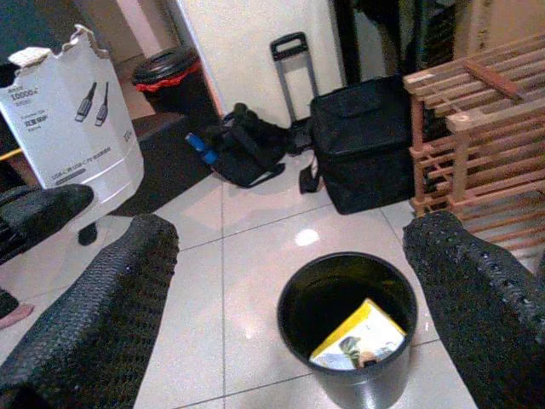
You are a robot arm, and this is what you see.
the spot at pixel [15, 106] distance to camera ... 198 mm
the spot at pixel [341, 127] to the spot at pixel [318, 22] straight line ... 473 mm
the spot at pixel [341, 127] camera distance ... 1085 mm
